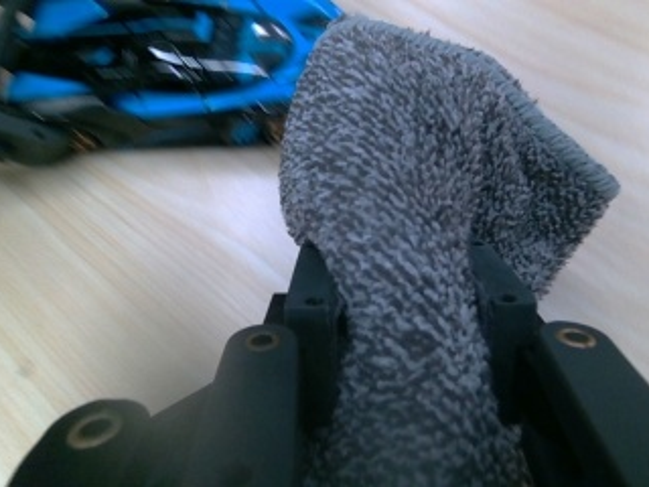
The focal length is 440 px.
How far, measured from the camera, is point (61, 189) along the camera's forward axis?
188 mm

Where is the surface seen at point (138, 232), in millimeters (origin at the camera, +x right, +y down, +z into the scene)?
(-72, -4, 176)

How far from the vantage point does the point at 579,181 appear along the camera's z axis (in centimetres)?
9.6

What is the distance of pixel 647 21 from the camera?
0.19 m

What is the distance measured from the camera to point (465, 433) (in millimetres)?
65

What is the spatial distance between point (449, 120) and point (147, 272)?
5.00 inches

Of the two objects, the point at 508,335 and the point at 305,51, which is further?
the point at 305,51

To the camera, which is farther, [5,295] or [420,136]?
[5,295]

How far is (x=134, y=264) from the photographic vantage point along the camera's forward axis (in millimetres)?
171

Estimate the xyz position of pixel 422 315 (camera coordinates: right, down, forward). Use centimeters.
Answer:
(1.6, 1.2, 7.2)

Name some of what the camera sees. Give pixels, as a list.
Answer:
- grey terry cloth (430, 183)

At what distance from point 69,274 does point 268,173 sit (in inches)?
3.32

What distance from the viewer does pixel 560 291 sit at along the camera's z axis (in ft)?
0.49

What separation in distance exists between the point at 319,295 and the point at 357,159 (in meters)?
0.03

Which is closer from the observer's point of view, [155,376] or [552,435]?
[552,435]

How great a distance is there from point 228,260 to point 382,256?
0.333 feet

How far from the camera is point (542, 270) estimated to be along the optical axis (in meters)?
0.11

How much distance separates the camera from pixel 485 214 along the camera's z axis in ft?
0.33
